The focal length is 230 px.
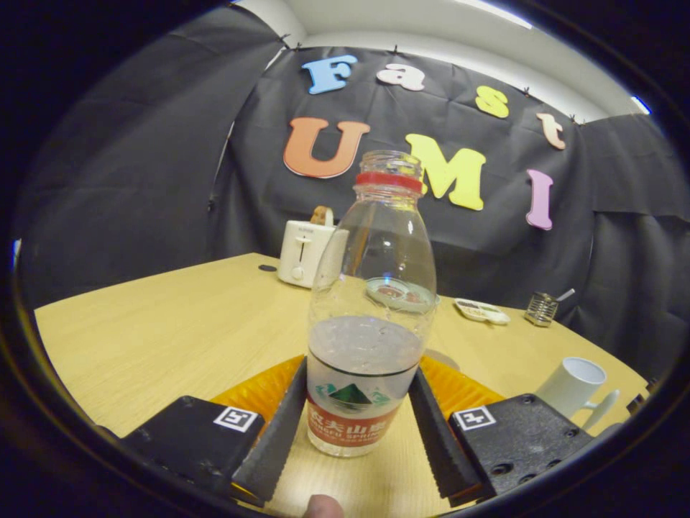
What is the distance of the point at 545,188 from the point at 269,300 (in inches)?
45.92

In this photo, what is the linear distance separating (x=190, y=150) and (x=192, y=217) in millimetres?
313

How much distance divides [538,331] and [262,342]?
2.237ft

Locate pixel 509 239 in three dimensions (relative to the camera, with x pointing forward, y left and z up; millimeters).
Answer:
(748, -649, 90)

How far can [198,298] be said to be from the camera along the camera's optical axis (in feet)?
1.161

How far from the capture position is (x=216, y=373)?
185 mm

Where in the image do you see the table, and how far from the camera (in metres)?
[177,339], 0.216 metres

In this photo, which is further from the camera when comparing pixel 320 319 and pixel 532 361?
pixel 532 361

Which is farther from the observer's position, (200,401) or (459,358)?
(459,358)

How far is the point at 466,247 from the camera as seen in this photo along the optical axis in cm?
77.9

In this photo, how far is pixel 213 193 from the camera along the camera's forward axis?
811 millimetres

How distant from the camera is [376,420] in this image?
9.8cm

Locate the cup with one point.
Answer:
(573, 387)

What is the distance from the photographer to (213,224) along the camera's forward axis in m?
0.852

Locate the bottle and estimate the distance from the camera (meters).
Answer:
(369, 316), 0.094 meters

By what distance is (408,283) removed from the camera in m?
0.095

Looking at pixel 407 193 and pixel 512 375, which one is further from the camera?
pixel 512 375

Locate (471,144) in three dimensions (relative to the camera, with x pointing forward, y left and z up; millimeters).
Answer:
(747, -519, 553)

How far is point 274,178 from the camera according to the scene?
0.809m

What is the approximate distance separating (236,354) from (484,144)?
112.7 centimetres
